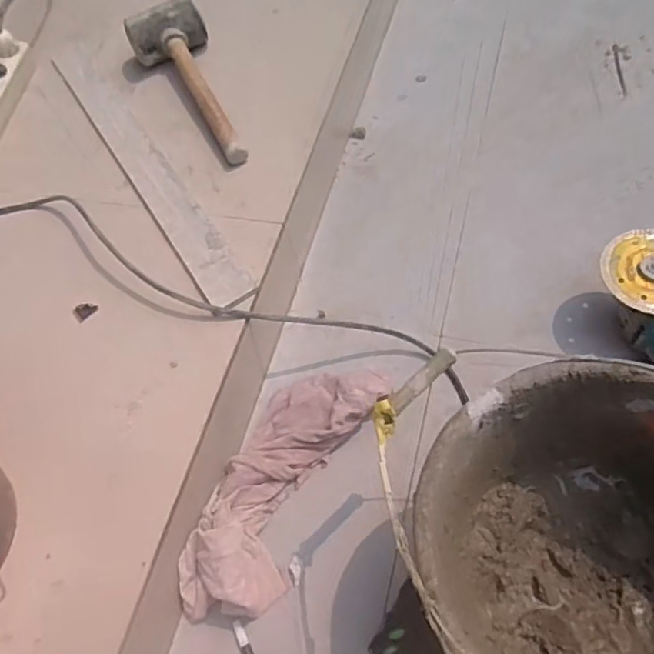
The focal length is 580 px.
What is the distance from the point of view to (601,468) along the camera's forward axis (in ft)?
1.725

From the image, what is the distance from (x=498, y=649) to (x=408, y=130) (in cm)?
67.3

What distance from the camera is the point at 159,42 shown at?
0.807 metres

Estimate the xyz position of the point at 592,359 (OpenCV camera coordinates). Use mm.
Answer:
(193, 24, 424)

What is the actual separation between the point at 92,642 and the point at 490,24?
973 mm

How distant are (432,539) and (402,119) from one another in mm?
649

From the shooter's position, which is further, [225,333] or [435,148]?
[435,148]

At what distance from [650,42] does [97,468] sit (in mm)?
925

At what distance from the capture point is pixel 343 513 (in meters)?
0.596

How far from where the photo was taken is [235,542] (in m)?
0.526

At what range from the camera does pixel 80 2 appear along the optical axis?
958mm

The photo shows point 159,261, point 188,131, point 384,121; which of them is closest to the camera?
point 159,261

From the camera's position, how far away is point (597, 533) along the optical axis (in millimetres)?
516

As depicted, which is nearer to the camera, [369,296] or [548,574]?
[548,574]

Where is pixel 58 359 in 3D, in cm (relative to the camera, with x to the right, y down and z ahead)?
(-28.8, 3.5, 62.6)

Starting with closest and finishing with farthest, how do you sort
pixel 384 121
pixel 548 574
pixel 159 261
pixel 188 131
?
pixel 548 574
pixel 159 261
pixel 188 131
pixel 384 121

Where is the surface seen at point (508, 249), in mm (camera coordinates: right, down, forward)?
(226, -96, 727)

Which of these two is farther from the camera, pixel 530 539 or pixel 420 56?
pixel 420 56

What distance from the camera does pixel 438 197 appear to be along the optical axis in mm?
787

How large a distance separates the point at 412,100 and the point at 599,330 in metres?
0.450

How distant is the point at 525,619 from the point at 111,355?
18.45 inches

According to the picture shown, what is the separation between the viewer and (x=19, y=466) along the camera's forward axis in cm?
55.9

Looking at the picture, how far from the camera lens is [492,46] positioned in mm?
902
